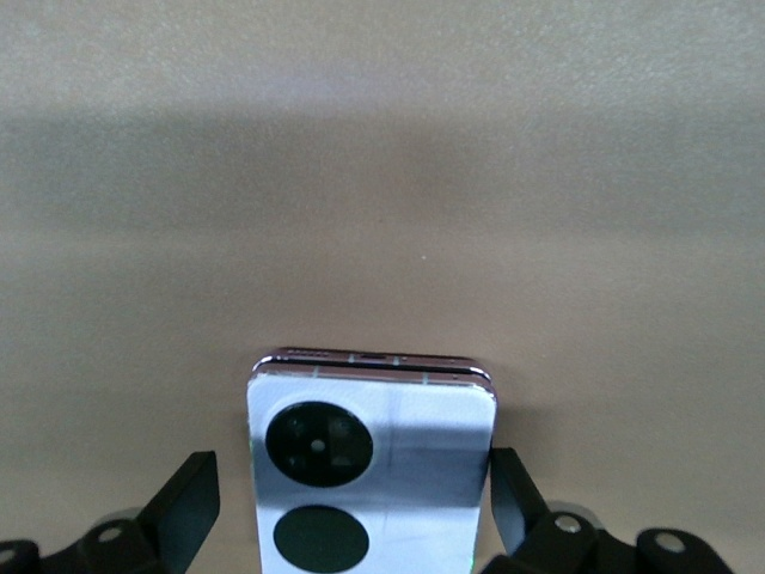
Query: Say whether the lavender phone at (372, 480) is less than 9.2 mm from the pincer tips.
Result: no
